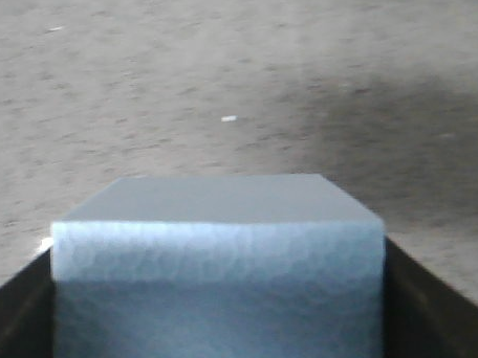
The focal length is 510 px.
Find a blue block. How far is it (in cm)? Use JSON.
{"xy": [213, 278], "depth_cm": 9.5}
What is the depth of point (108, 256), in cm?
9.5
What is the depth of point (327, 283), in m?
0.10
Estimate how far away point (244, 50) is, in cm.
27.1
